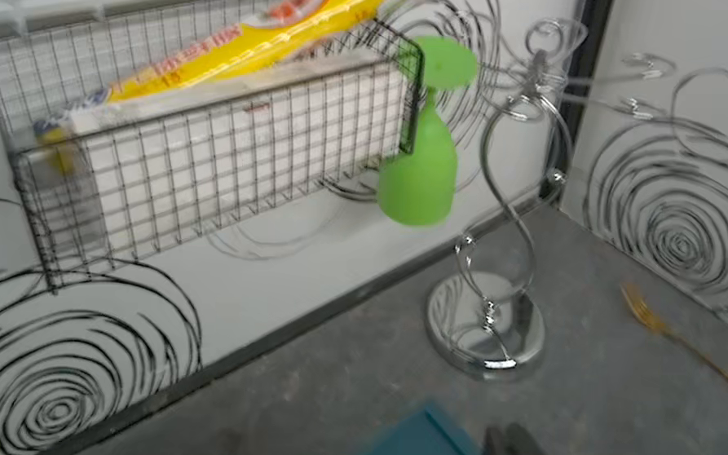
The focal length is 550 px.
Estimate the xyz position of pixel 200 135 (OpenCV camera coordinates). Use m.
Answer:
(-0.094, -0.051, 0.310)

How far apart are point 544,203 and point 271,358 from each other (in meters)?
0.508

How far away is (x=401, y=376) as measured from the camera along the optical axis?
25.46 inches

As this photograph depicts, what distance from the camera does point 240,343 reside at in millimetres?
694

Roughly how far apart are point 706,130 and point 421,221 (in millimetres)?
437

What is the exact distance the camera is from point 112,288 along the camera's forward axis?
557 mm

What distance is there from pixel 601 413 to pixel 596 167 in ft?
1.302

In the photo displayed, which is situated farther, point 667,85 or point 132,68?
point 667,85

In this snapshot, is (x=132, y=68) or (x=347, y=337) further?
(x=347, y=337)

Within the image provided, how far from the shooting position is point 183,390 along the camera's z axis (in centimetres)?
64.2

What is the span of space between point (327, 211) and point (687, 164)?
19.88 inches

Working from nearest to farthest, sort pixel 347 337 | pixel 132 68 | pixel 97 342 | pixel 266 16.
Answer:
pixel 266 16, pixel 132 68, pixel 97 342, pixel 347 337

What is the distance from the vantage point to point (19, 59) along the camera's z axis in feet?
1.235

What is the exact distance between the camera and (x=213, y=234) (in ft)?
1.971

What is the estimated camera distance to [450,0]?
624mm

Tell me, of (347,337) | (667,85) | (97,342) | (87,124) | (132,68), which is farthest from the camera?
(667,85)

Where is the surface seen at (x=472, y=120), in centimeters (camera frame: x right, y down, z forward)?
(15.3, -14.4, 75.5)

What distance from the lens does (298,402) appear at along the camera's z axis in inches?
24.39

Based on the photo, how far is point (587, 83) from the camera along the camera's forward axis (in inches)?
32.12

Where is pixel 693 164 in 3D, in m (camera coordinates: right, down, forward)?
(0.455, -0.085, 0.747)

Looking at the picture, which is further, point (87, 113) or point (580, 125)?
point (580, 125)

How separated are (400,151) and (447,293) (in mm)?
326

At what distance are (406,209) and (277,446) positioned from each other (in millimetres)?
255
